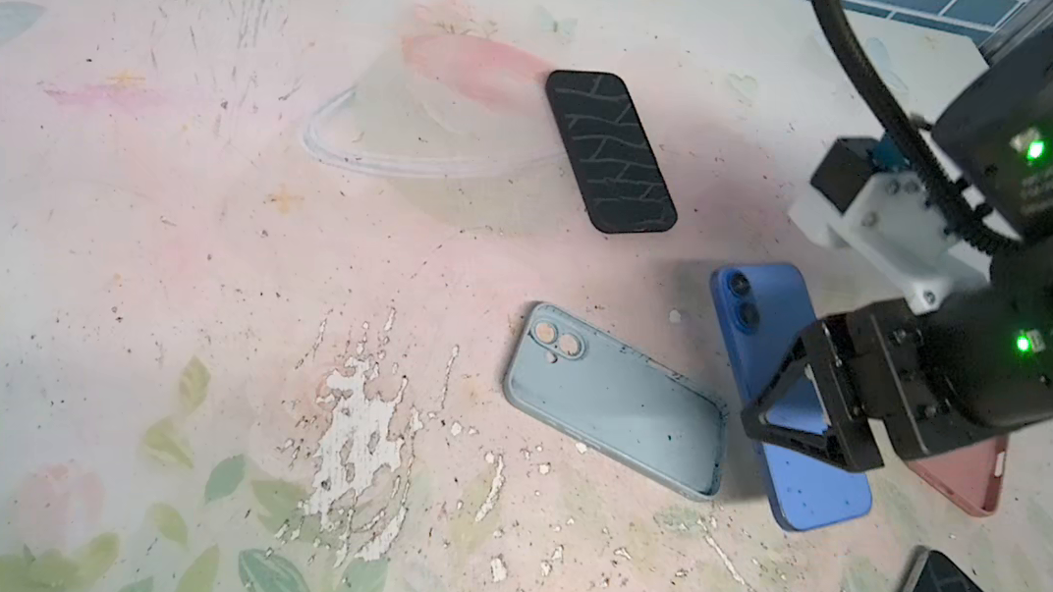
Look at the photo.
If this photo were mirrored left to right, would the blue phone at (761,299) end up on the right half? No
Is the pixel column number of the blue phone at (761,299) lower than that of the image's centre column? No
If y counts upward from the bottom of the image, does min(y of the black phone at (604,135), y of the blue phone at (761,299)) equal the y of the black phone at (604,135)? No
